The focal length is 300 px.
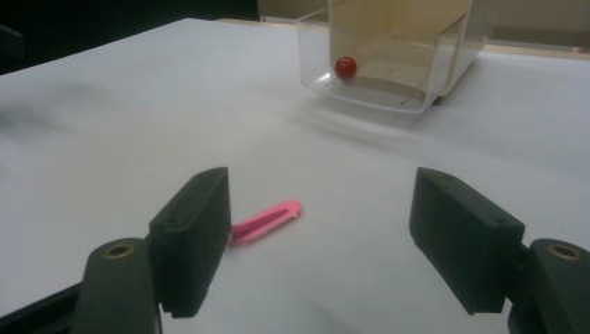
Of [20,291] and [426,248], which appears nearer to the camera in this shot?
[426,248]

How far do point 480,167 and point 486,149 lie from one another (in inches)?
0.97

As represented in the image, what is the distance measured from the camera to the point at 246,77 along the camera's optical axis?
37.9 centimetres

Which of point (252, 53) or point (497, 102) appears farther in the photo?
point (252, 53)

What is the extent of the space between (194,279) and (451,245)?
0.207 feet

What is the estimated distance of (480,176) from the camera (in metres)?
0.21

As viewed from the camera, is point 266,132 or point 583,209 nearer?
point 583,209

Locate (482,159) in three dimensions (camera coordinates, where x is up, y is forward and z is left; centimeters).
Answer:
(0.5, 22.1, -13.8)

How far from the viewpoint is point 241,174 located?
0.759 ft

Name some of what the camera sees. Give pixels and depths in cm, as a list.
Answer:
- little red knob [345,67]: 22.6 cm
- clip [269,220]: 18.9 cm

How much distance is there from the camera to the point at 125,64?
0.45m

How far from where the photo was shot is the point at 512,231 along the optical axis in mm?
64

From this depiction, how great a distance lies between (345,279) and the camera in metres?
0.16

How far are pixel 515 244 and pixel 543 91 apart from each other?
31.2cm

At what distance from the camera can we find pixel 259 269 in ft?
0.55

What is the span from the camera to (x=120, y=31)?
622 millimetres

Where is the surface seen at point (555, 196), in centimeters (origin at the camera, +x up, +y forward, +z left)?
(-1.9, 18.8, -16.4)
